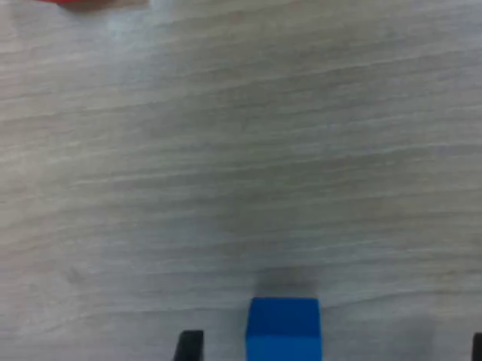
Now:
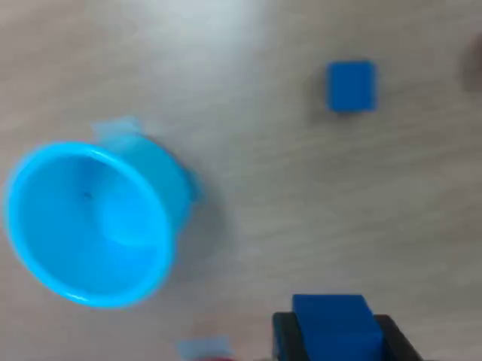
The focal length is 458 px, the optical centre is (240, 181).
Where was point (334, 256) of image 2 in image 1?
out of view
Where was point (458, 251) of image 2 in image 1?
[26, 288]
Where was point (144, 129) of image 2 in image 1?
out of view
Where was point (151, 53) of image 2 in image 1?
out of view
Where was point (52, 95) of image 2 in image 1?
out of view
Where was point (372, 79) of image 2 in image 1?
out of view
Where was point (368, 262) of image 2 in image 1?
out of view
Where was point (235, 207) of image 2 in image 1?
out of view
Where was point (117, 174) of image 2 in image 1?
out of view
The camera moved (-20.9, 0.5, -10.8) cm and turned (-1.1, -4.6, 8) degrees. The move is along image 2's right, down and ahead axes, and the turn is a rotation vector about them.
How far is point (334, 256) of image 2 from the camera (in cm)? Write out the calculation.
Same point in image 1: out of view, so can't triangulate
Estimated depth ≈ 32.2 cm
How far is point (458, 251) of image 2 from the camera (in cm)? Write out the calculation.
Same point in image 1: (26, 288)
Lens distortion: small
With the camera's turn undone = (26, 288) rotated by (1.1, 4.6, -8) degrees = (86, 301)
Parallax in x = 86 - 458 = -372 px
Pixels from centre = 86 - 240 = -154 px
Depth = (focal length * move right - pixels from centre * move ahead) / parallax = (458 * (-20.9) - (-154) * (-10.8)) / (-372) = (-9572.2 - 1663.2) / (-372) = -11235.4 / (-372) = 30.2 cm
